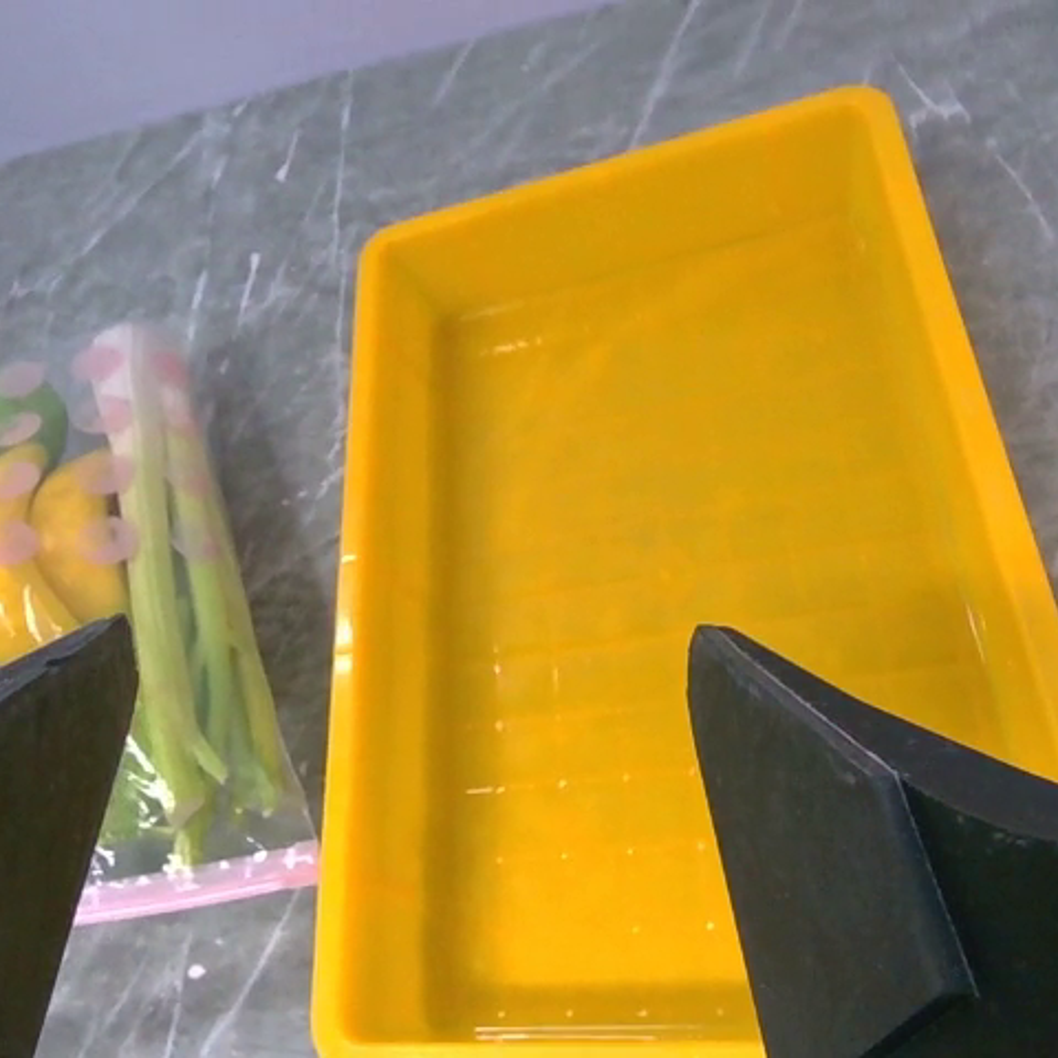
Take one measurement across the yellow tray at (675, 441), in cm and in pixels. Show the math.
Real size: about 24.7 cm
Edges: (331, 714), (1018, 503)
Apparent size = sqrt((1018 - 331)^2 + (714 - 503)^2) = 719 px
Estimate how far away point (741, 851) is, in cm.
12.2
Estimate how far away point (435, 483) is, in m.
0.46
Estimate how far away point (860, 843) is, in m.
0.09
